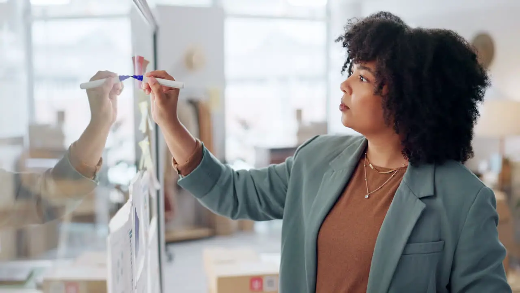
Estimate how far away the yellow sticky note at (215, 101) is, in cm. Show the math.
Opposite edges: (213, 88), (215, 110)
Real size ≈ 28.1 cm
Size in pixels = √((215 - 213)² + (110 - 88)²) = 22 px
Focal length ≈ 470 px
Depth = focal length · real size / size in pixels = 470 · 28.1 / 22 = 600.3 cm
